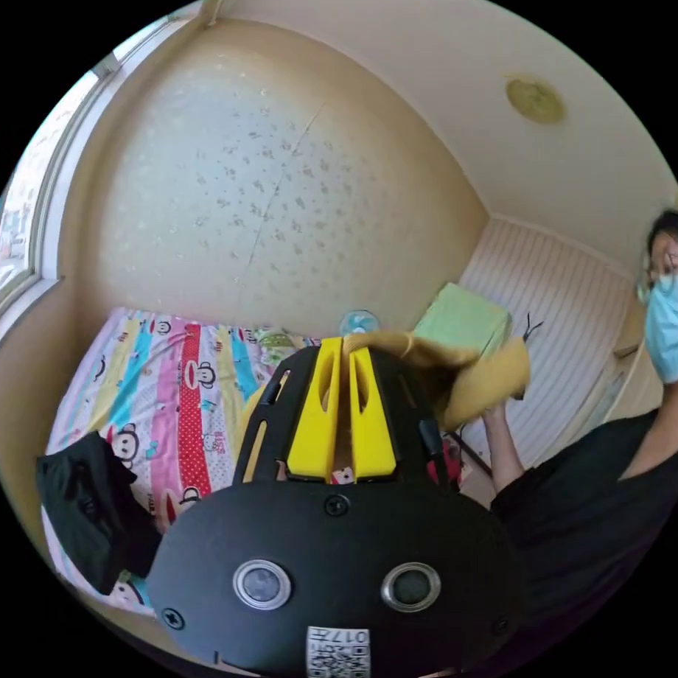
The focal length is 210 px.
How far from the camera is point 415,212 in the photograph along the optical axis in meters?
1.551

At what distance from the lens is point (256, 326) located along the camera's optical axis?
1.451m

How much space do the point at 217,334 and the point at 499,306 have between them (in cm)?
242.8

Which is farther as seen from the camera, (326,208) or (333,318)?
(333,318)

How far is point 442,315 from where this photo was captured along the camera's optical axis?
2108mm

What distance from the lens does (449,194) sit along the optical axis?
1.583m

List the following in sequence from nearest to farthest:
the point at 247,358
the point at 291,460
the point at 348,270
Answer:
the point at 291,460 < the point at 247,358 < the point at 348,270

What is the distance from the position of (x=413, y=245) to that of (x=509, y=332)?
138.7 cm

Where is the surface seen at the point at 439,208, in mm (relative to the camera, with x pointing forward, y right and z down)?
(1629, 953, -1264)

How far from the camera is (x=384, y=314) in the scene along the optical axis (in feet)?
6.577

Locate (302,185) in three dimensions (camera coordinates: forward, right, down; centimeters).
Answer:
(109.7, -23.8, -96.6)

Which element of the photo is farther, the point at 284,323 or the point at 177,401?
the point at 284,323

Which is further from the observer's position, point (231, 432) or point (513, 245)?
point (513, 245)

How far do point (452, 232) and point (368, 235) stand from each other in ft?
3.596

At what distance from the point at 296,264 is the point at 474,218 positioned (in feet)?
7.137

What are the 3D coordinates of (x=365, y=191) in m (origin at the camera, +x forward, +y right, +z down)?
(1.286, 0.180, -1.066)

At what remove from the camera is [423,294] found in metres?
2.140

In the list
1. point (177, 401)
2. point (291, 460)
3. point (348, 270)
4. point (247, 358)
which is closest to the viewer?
point (291, 460)

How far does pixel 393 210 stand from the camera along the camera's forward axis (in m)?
1.458

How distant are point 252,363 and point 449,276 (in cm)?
227.1

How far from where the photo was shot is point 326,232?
133.9 cm

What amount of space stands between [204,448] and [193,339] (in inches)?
27.76

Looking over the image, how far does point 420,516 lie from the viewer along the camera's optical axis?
1.62 inches
